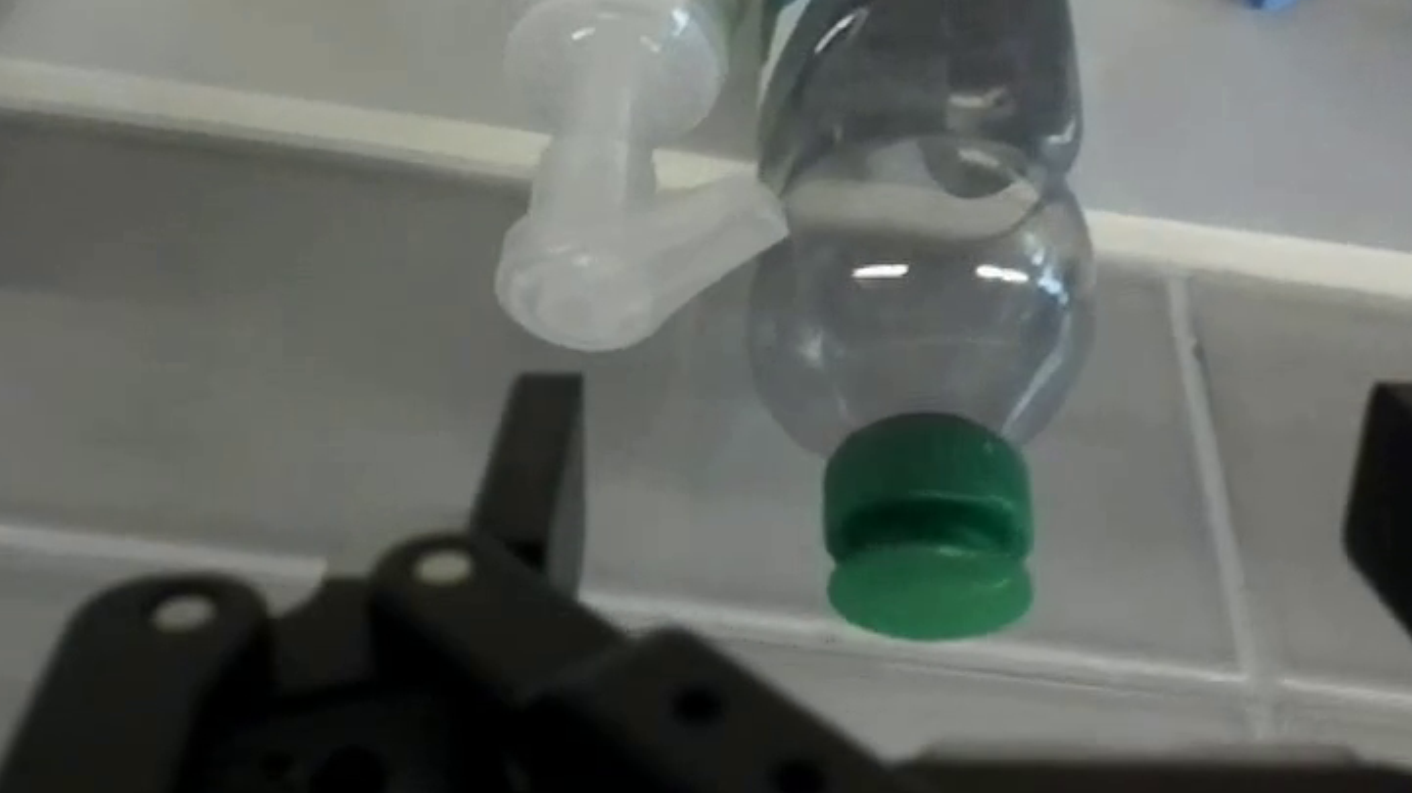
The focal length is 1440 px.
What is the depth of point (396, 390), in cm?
28.0
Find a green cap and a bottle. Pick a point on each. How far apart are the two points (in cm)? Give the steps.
Green cap: at (929, 478), depth ≈ 19.4 cm
Bottle: at (919, 292), depth ≈ 20.6 cm
Difference across the image ≈ 2.5 cm
Depth difference = 20.6 − 19.4 = 1.2 cm
Distance = √(difference across the image² + depth difference²) = √(2.5² + 1.2²) = 2.8 cm
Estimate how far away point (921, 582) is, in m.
0.196
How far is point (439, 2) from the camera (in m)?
0.333
